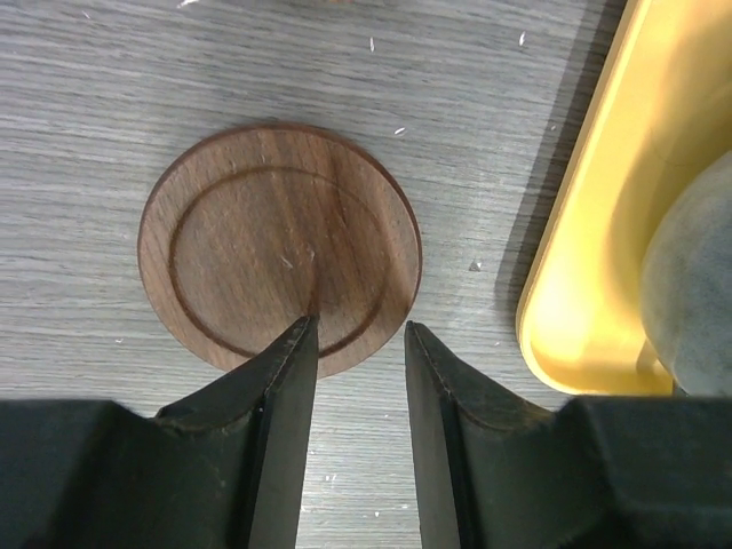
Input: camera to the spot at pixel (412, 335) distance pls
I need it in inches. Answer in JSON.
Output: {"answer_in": 5.1}
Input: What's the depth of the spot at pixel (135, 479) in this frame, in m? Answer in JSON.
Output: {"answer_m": 0.039}
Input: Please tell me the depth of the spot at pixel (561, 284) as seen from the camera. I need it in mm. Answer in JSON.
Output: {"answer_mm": 159}
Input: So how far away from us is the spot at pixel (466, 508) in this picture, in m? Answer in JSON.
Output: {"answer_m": 0.068}
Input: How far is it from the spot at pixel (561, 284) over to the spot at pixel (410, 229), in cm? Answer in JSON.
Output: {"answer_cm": 6.1}
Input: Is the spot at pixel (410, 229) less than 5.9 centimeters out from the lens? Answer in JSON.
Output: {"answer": false}
